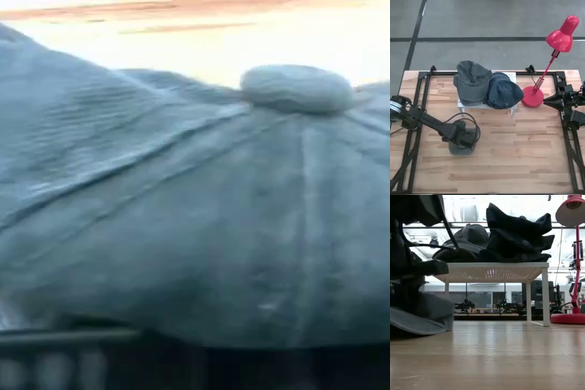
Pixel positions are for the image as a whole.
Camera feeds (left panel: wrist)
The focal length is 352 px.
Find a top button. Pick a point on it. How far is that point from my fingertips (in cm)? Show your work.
Where the fingertips would meet: pixel (258, 260), depth ≈ 11.0 cm
Top button: pixel (295, 88), depth ≈ 7.7 cm
Forward = object depth - fingertip depth = 7.7 - 11.0 = -3.3 cm
Right of the fingertips ≈ 0.5 cm
Down from the fingertips ≈ -4.3 cm
Straight-line distance = √(forward² + right² + down²) = √((-3.3)² + 0.5² + (-4.3)²) = 5.4 cm
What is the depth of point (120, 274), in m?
0.063
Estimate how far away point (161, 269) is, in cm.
6.4
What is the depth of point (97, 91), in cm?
7.5
